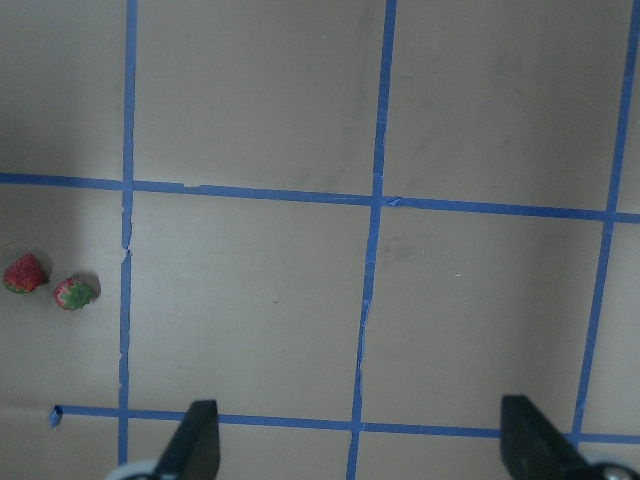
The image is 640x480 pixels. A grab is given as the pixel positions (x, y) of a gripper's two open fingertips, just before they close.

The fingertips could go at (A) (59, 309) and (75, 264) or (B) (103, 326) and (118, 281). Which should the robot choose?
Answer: A

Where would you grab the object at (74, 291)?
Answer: [[63, 269], [89, 315]]

